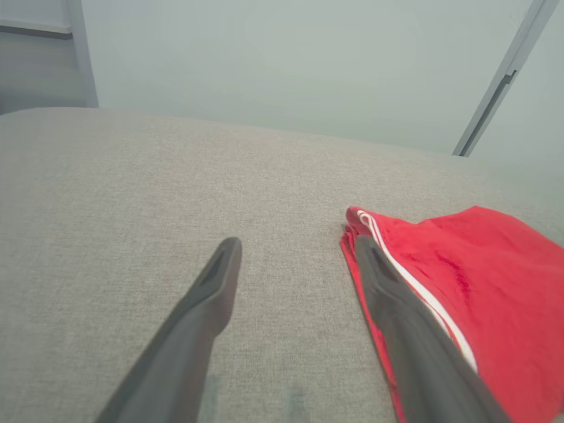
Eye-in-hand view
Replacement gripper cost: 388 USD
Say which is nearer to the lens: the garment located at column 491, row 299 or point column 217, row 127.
garment located at column 491, row 299
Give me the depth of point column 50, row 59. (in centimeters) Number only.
188.4
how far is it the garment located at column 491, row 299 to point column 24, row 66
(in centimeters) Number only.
250.5
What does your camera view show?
It shows your two gripper fingers over a grey surface, with a folded red cloth item that has a white stripe lying to the right.
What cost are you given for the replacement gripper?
388 USD
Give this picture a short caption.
Red fabric with a white stripe on a grey surface
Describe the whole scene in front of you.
A red piece of fabric with a white stripe lies folded on a flat grey surface, towards the right side of the view. Two dark, blurry gripper fingers reach in from the bottom. Behind the surface is a plain, pale background.
